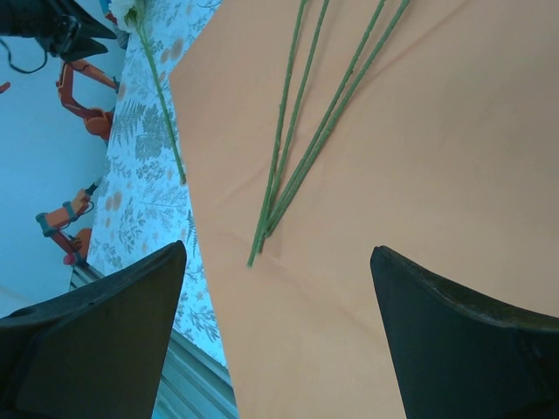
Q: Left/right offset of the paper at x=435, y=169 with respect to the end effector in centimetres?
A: 12.1 right
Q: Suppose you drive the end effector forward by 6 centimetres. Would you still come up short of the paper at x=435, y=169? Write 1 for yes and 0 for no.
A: 1
